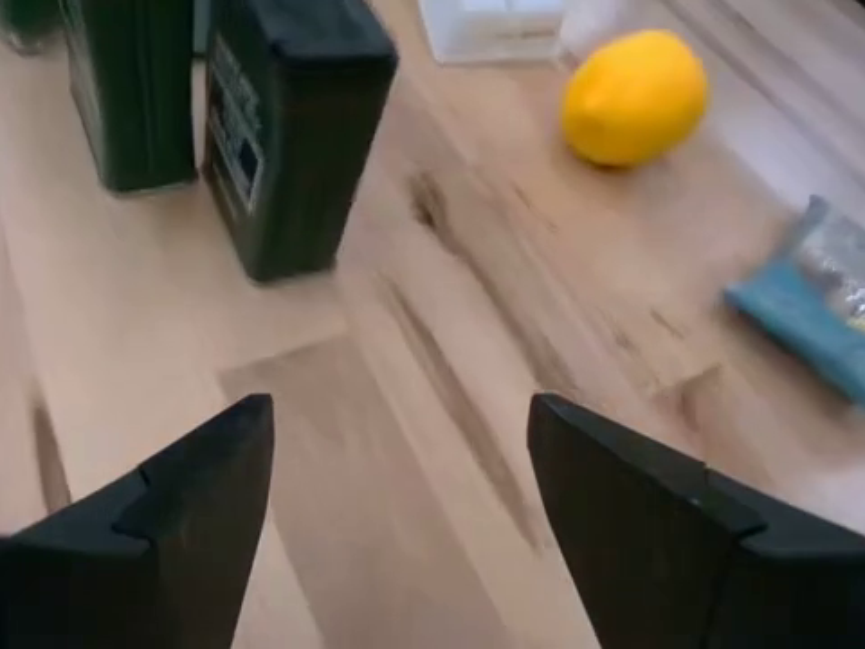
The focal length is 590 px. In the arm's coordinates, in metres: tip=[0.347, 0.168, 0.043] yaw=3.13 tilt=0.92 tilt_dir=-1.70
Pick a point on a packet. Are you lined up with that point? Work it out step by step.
Packet: at (838, 298)
Where the gripper would land if lowered straight down: (359, 500)
Error right in the image ≈ 0.177 m
Error up in the image ≈ 0.079 m
Image right, in the arm's axes = (cos(yaw), sin(yaw)) = (cos(3.13), sin(3.13)) = (-1.000, 0.012)
Image up, in the arm's axes = (-sin(yaw), cos(yaw)) = (-0.012, -1.000)
Move = error right * image right + error up * image up = 0.177 * (-1.000, 0.012) + 0.079 * (-0.012, -1.000) = (-0.178, -0.077) m
Target = tip + move = (0.347, 0.168) + (-0.178, -0.077) = (0.169, 0.091) m
Distance to move = sqrt((-0.178)^2 + (-0.077)^2) = 0.194 m
Lined up (within 0.02 m)? 0.194 >= 0.02, so no
